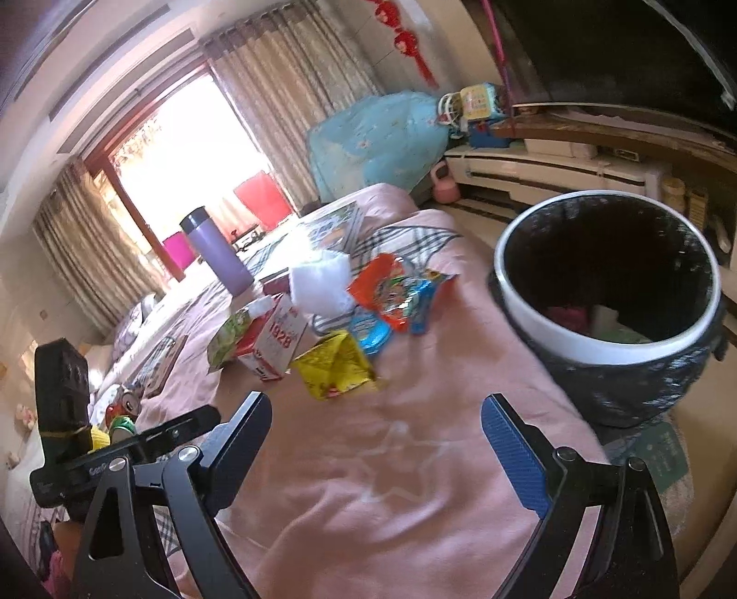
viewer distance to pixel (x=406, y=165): 1310 mm.
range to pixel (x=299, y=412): 207 mm.
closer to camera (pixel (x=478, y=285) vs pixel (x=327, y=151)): Pixel (x=478, y=285).
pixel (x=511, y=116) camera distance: 834 mm.
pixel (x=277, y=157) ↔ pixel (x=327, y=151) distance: 435 mm.
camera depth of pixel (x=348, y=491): 140 mm.
